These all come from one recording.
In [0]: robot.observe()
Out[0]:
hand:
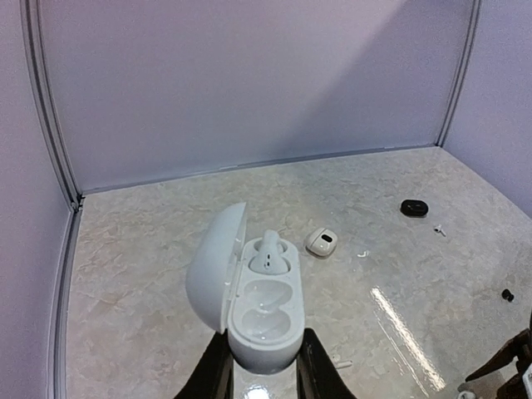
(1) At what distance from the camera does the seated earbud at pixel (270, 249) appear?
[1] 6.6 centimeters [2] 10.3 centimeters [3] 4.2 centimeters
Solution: [2]
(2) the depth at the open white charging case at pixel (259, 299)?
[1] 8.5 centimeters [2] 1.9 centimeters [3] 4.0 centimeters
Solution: [1]
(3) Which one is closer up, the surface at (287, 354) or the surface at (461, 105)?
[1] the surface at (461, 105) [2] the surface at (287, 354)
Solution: [2]
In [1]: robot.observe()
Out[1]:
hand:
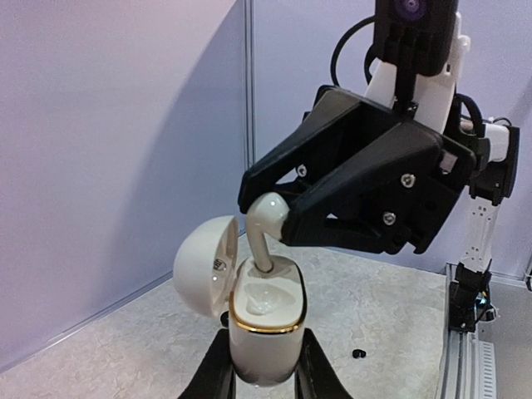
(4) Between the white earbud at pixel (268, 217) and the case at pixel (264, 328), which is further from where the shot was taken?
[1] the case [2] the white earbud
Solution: [2]
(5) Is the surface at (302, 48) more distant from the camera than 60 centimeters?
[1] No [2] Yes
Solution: [2]
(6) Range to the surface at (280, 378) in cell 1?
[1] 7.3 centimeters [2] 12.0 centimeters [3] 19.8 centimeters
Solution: [1]
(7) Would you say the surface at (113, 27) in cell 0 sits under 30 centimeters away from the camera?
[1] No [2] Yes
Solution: [1]
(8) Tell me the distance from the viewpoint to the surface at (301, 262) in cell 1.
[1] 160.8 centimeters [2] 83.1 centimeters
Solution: [2]
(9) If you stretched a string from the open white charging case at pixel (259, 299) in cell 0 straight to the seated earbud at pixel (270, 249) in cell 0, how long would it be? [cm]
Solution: 2.2 centimeters.
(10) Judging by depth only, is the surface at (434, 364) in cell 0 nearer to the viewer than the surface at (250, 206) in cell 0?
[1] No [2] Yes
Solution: [2]
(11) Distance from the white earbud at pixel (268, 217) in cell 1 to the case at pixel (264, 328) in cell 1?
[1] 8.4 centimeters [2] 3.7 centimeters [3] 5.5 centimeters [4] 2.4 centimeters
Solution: [2]
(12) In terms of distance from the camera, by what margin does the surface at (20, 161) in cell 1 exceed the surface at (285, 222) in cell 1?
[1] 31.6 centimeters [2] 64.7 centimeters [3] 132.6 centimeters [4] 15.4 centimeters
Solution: [1]
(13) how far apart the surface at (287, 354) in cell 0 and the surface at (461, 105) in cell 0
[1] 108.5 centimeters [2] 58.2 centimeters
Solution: [1]
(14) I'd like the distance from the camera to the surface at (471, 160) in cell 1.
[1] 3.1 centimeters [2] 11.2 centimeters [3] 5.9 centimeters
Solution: [2]
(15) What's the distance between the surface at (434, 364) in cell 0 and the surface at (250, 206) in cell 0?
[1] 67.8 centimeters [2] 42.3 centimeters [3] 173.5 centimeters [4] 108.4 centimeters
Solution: [2]
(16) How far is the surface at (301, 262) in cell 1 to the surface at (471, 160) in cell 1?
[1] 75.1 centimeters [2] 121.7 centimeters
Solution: [1]
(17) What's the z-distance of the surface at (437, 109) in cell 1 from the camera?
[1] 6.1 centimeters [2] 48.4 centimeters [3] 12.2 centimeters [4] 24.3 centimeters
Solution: [3]
